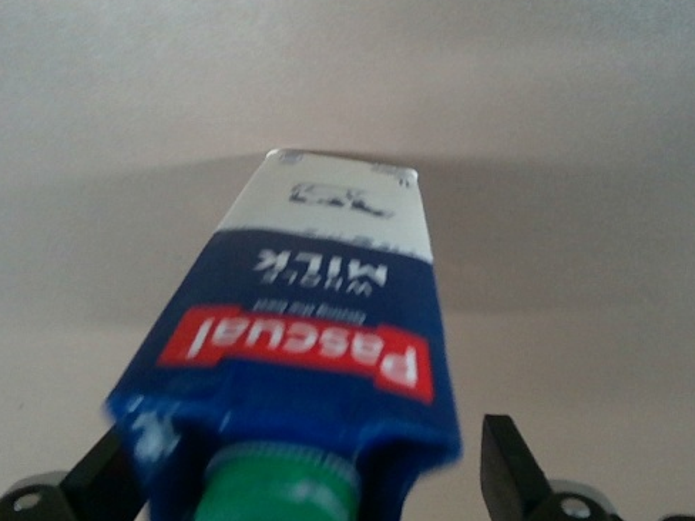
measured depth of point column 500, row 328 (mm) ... 302
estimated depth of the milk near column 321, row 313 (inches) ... 5
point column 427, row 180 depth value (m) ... 0.27
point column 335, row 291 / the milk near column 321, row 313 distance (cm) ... 1
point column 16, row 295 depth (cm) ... 31
